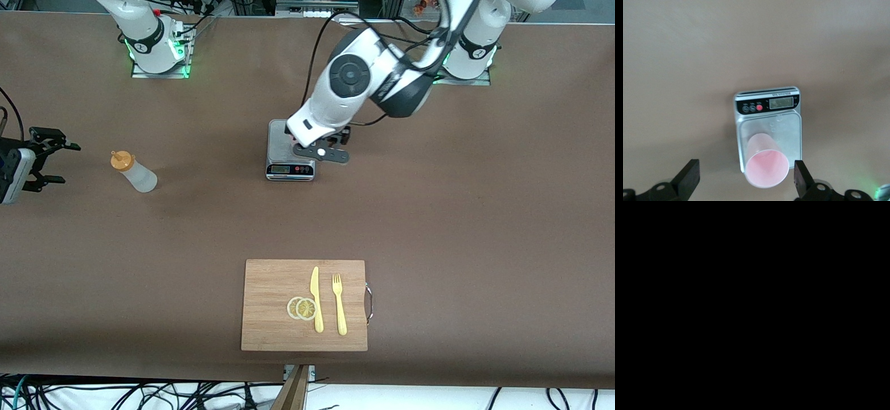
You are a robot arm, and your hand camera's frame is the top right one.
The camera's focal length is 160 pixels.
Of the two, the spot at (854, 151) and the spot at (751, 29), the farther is the spot at (854, 151).
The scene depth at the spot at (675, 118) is 33.4 centimetres.
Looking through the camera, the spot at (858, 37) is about 36.6 centimetres away.
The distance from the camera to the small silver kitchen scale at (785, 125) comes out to 35.3 centimetres.
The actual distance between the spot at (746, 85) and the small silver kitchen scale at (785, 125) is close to 12.0 centimetres.
